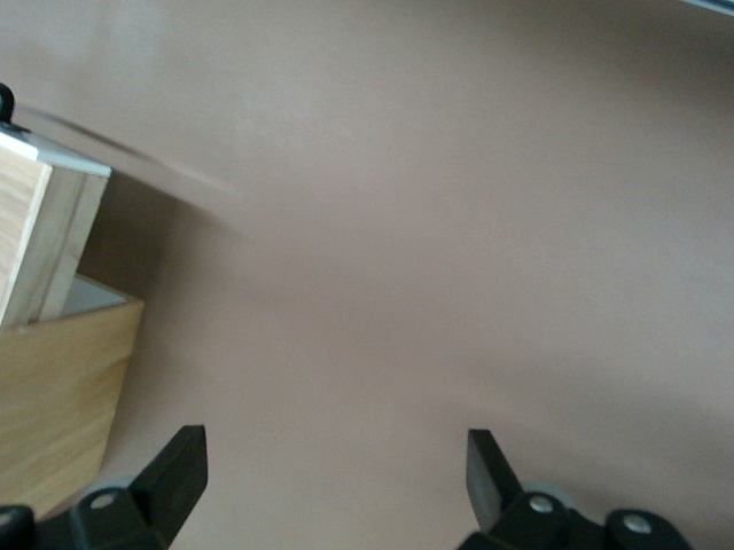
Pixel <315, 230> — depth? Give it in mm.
499 millimetres, roughly.
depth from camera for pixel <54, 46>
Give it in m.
It's about 0.530 metres away.
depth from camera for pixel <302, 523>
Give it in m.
I'd say 0.545 metres.
